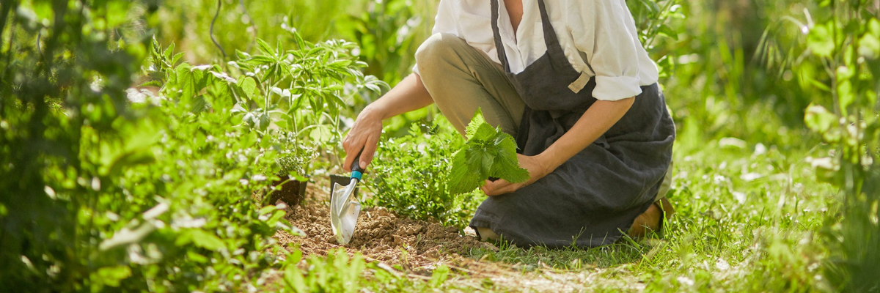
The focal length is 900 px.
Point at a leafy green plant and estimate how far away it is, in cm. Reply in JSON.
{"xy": [273, 90], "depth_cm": 206.3}
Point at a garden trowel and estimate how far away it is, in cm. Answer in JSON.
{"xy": [345, 205], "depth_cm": 197.7}
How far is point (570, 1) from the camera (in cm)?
184.0
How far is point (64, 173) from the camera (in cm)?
140.0
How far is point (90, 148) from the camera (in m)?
1.407
